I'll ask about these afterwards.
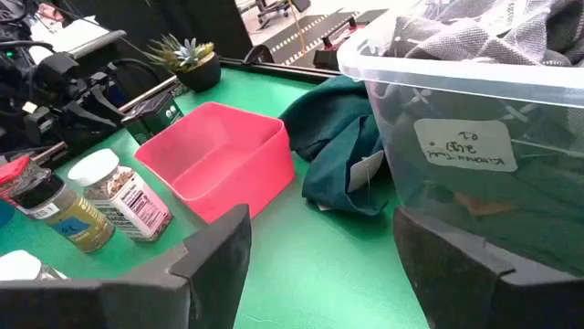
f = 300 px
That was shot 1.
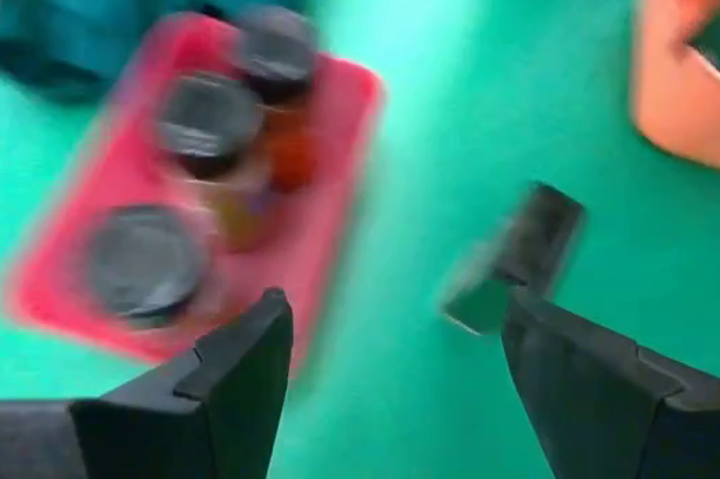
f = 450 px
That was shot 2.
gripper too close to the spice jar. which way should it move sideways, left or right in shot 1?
Right.
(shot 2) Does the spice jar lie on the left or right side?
Left.
